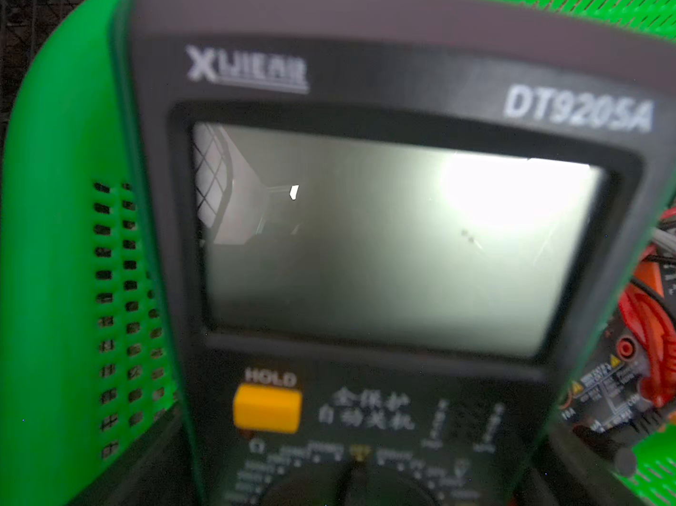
estimated depth of the small black multimeter: 0.05 meters
finger alignment to the small black multimeter: 0.01 meters to the right, then 0.07 meters up
